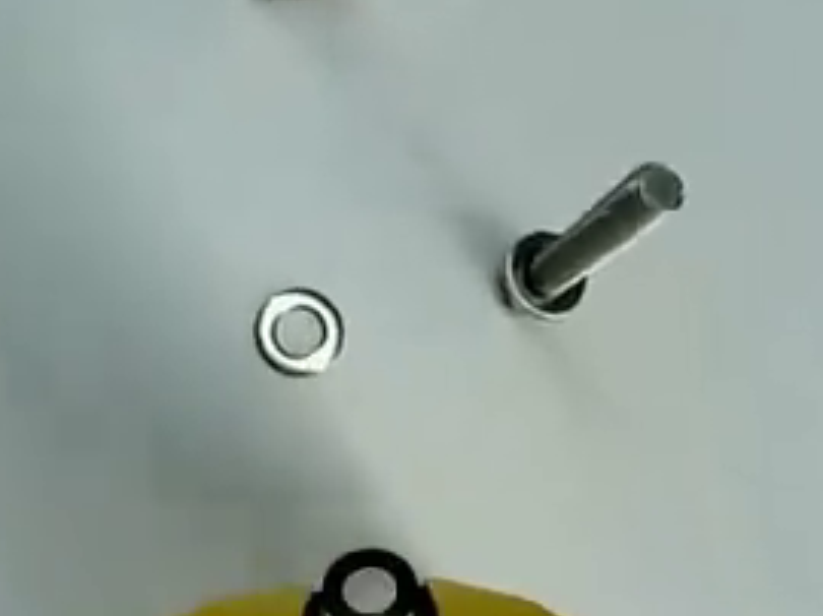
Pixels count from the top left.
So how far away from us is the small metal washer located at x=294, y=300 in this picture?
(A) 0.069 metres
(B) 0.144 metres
(B)
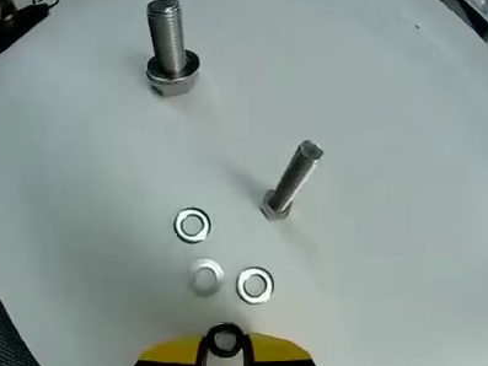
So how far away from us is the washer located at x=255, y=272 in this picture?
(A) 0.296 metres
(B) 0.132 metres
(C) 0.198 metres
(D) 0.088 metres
(B)
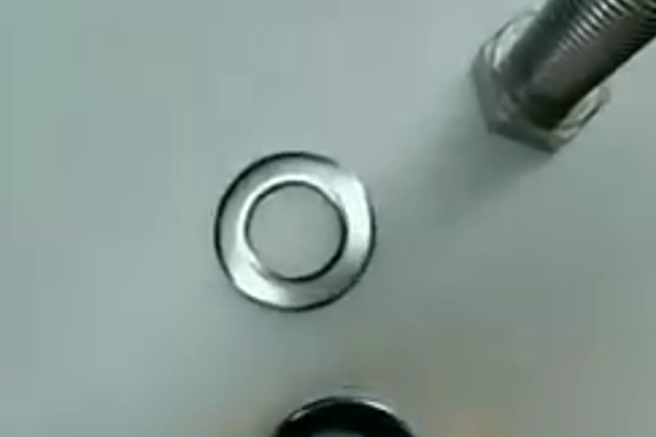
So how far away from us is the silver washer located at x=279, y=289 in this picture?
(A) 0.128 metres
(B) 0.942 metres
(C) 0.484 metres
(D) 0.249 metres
(A)
